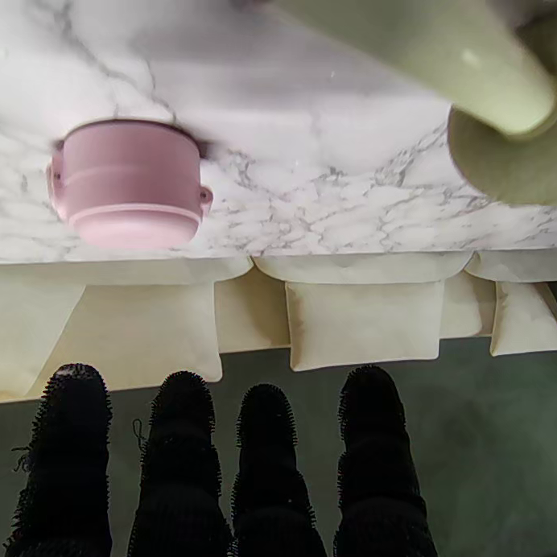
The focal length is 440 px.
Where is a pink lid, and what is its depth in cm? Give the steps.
Location: (129, 183)
Edges: (48, 184), (200, 184)
Span in pixels = 200 − 48 = 152 px
Real span ≈ 7.0 cm
Distance from the camera = focal length × real span ÷ span in pixels = 440 × 7.0 ÷ 152 = 20.3 cm
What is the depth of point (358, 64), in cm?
16.4
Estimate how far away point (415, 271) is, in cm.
79.4
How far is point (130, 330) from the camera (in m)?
0.613
